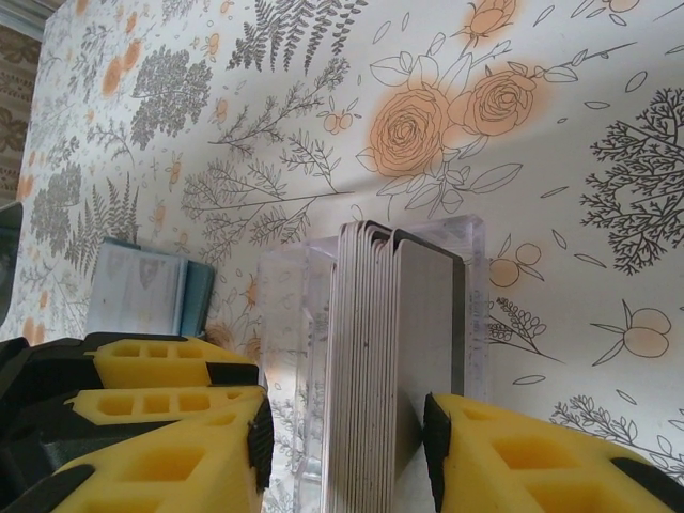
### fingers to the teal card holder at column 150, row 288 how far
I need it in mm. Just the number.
237

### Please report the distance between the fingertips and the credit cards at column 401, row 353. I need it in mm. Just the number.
19

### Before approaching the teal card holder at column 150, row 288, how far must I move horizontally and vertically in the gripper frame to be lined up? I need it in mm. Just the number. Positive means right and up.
-134, -70

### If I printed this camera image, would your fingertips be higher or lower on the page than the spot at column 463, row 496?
higher

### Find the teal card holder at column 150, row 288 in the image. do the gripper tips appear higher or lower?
lower

